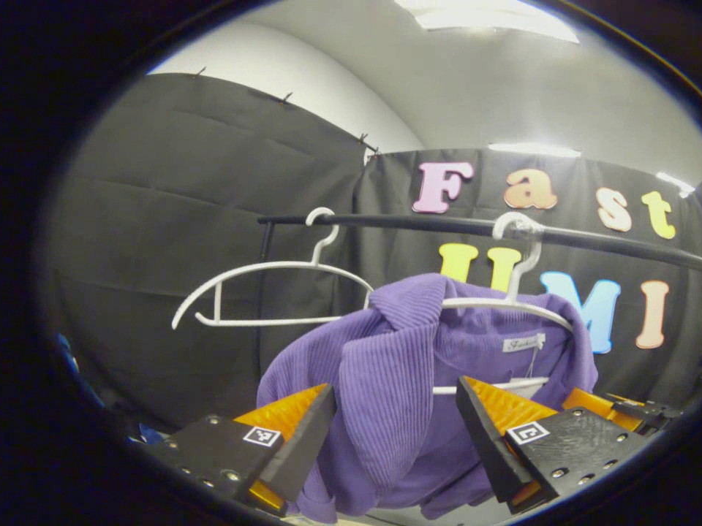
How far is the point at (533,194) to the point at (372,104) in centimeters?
The distance separating the point at (533,194) and the point at (372,104) is roughly 169.6 centimetres.
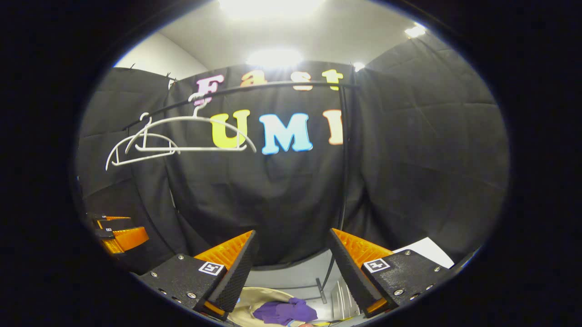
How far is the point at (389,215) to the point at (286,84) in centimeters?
The distance separating the point at (389,215) and the point at (286,84) is roughly 97.6 centimetres.
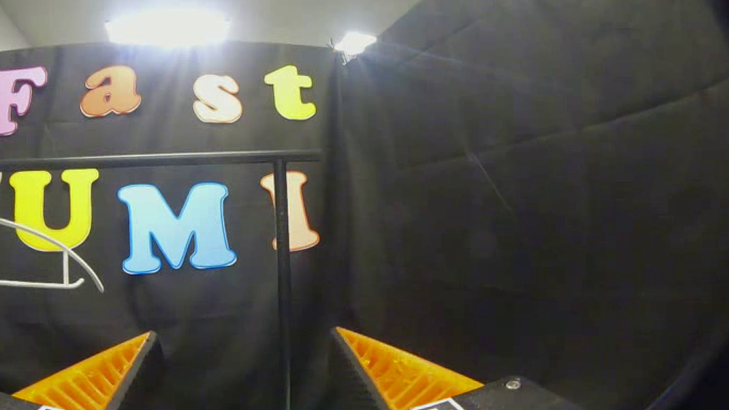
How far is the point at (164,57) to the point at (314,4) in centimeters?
The distance separating the point at (164,57) and the point at (314,4) is roughly 196.1 centimetres.
